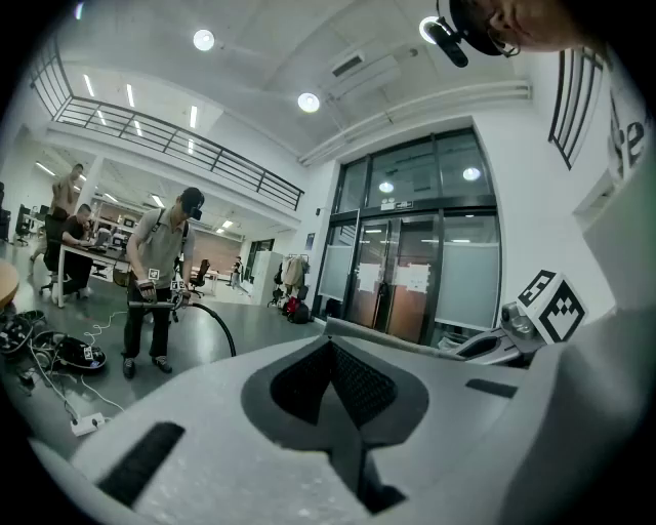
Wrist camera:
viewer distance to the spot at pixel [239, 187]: 3263 millimetres
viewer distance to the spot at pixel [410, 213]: 2641 millimetres
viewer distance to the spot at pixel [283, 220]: 4291 millimetres
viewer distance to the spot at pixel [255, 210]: 3715 millimetres
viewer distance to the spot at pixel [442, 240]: 2168 millimetres
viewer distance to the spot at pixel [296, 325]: 3117 millimetres
